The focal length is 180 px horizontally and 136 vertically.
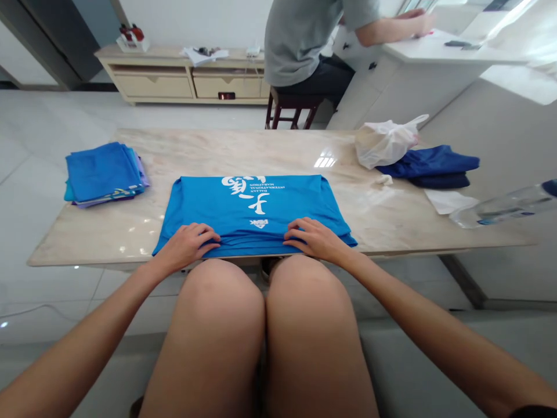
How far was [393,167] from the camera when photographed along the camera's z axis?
69.1cm

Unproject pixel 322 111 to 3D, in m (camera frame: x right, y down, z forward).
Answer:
(0.260, -0.803, 1.181)

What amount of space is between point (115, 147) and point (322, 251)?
2.255ft

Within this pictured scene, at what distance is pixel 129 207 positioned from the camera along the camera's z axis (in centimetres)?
47.0

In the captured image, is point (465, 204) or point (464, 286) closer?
point (465, 204)

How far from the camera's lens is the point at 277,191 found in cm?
56.8

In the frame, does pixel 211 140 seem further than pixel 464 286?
No

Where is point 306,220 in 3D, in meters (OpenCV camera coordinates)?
(0.060, 0.037, 0.428)

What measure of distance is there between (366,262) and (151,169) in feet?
2.304

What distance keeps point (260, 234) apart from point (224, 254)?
0.354 ft

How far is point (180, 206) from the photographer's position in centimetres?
47.7

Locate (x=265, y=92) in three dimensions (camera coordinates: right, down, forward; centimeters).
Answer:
(-13.2, -139.9, 164.5)

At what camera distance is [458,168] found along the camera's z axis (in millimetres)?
683

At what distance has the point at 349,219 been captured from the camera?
0.587 metres

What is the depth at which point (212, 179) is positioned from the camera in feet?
1.839

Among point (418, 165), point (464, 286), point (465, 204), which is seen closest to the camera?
point (465, 204)

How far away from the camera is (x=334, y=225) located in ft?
1.673

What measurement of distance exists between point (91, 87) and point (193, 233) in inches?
102.43

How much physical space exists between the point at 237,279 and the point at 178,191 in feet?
1.362

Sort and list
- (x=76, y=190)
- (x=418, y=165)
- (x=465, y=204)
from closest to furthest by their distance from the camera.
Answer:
(x=76, y=190)
(x=465, y=204)
(x=418, y=165)

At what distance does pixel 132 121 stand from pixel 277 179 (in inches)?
82.92

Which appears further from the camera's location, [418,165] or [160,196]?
[418,165]

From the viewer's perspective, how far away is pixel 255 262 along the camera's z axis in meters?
0.687
